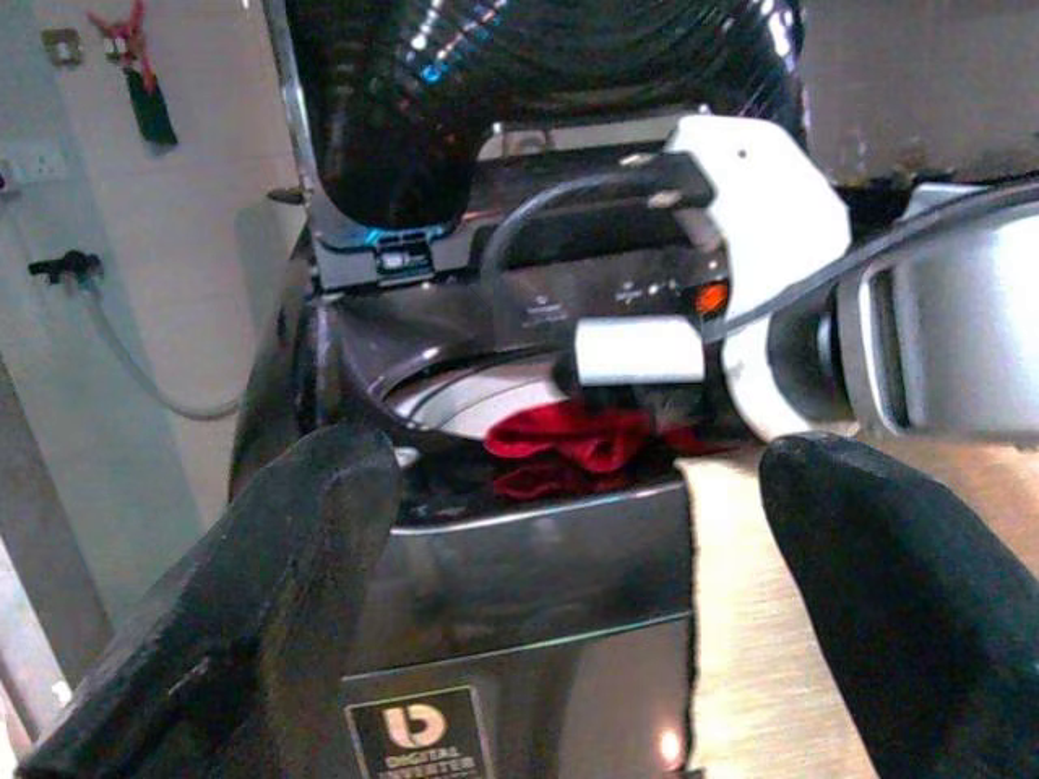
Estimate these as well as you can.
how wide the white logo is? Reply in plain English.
Around 2.1 cm across.
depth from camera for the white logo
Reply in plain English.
Its depth is about 24.4 cm.
